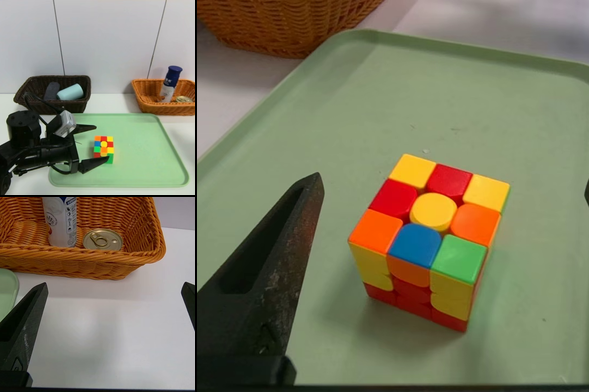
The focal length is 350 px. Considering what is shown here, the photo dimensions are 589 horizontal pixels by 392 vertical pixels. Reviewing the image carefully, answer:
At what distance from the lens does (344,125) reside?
0.912 ft

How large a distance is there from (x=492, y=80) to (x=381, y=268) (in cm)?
21.7

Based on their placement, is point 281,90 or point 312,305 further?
point 281,90

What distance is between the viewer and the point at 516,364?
0.16m

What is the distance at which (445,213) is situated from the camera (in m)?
0.15

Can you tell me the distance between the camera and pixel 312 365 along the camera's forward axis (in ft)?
0.56

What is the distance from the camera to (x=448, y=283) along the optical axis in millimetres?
137

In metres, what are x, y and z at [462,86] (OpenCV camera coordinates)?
(0.060, -0.094, 0.298)

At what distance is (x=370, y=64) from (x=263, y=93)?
0.10 meters

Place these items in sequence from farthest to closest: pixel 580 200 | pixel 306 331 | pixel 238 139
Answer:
1. pixel 238 139
2. pixel 580 200
3. pixel 306 331

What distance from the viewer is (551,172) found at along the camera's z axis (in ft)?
0.76

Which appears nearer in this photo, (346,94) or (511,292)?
(511,292)

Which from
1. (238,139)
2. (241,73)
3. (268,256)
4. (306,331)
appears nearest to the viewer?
(268,256)

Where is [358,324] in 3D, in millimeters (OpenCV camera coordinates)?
(-17, 65, 181)

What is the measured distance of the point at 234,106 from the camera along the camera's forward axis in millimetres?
313

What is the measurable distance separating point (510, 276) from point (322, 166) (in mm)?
146

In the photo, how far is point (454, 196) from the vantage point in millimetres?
156

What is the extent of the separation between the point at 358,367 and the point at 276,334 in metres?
0.10

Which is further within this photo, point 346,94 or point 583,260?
point 346,94

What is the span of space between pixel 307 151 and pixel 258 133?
46 mm

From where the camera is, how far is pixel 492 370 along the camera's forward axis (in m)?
0.16

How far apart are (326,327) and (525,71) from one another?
0.27 metres

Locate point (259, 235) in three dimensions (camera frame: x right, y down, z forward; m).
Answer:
(-0.033, 0.010, 0.091)
